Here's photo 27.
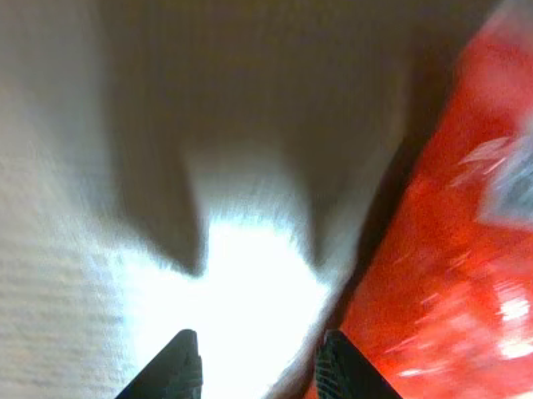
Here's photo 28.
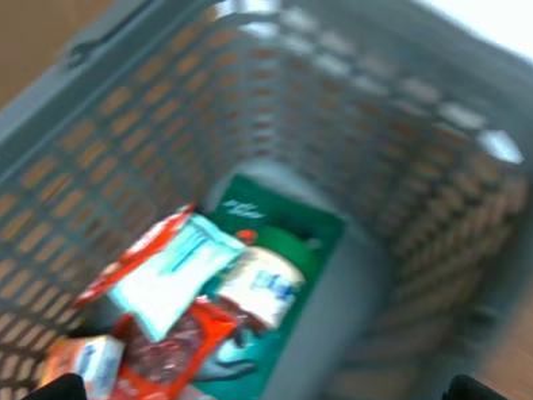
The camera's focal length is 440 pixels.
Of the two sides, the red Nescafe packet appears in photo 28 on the left.
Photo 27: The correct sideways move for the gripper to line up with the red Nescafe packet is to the right.
